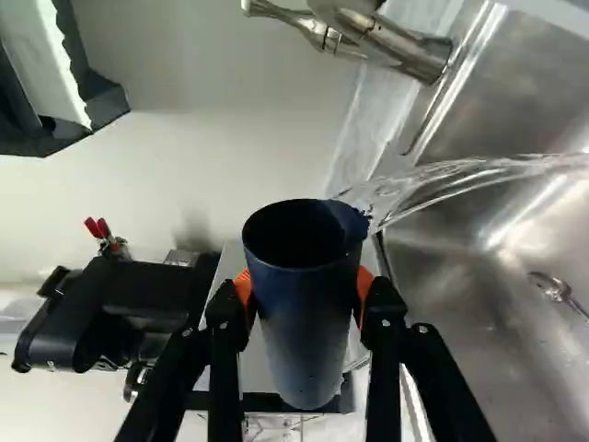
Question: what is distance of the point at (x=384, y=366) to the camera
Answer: 100 mm

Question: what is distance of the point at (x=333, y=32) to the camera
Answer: 262 mm

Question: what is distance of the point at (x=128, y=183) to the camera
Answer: 559 mm

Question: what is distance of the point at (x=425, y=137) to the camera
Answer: 325 mm

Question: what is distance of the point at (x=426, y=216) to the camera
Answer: 401 mm

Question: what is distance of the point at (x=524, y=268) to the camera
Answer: 334 mm

